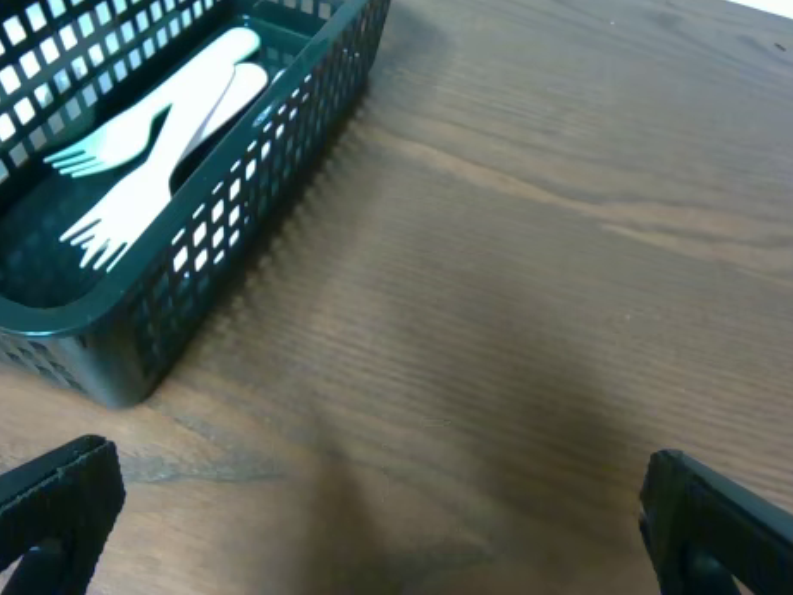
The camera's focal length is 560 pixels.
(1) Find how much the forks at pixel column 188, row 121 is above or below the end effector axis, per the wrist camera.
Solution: 2.8 cm up
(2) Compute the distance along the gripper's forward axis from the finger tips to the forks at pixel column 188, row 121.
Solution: ~22.1 cm
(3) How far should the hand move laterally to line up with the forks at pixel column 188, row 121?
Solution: 9.8 cm to the left
